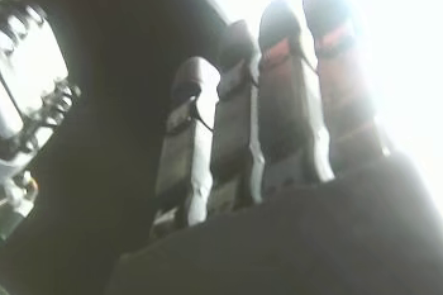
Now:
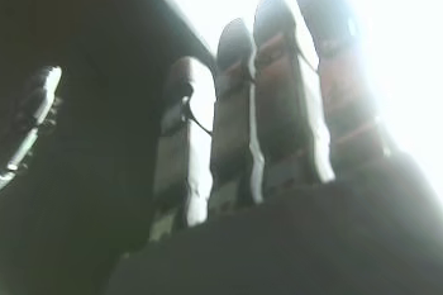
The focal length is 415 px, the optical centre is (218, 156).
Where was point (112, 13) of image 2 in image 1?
out of view
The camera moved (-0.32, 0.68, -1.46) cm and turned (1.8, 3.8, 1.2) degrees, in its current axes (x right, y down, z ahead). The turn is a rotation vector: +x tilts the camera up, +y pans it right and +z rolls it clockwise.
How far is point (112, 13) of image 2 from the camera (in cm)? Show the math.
In image 1: out of view, so can't triangulate
Depth by eye ≈ 77.7 cm
